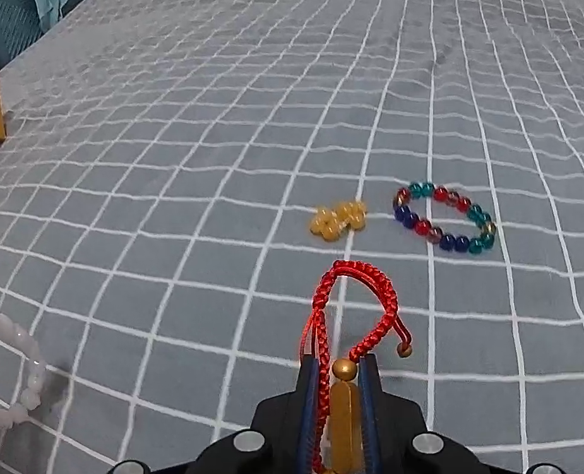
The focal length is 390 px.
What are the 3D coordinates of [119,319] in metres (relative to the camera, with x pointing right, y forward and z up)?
(-0.104, 0.213, -0.047)

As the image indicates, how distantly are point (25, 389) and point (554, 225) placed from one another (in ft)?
1.222

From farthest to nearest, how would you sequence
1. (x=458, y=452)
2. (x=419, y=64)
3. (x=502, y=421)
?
(x=419, y=64), (x=502, y=421), (x=458, y=452)

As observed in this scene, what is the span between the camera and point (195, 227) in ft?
0.848

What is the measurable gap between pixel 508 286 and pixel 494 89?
29.7 cm

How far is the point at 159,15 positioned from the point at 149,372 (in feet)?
2.624

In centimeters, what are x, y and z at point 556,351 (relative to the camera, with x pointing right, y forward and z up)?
(14.4, 17.0, -6.1)

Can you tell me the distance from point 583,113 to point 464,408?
40.1 centimetres

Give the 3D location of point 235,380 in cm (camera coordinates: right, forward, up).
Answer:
(-2.9, 18.2, -7.0)

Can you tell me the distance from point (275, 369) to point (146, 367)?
7.2cm

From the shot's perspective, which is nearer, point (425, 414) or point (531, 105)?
point (425, 414)

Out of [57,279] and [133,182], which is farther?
[133,182]

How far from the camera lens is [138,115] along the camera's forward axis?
396mm

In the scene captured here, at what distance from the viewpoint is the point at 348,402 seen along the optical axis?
0.109 metres

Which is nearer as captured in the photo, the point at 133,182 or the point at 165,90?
the point at 133,182

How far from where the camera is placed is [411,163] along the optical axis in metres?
0.289

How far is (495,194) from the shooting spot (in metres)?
0.258

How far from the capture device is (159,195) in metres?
0.290

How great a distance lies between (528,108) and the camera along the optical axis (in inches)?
14.06

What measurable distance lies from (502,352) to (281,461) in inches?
6.15

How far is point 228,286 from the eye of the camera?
221 millimetres

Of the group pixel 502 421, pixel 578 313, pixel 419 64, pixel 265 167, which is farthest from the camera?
pixel 419 64

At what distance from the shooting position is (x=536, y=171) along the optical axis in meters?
0.277
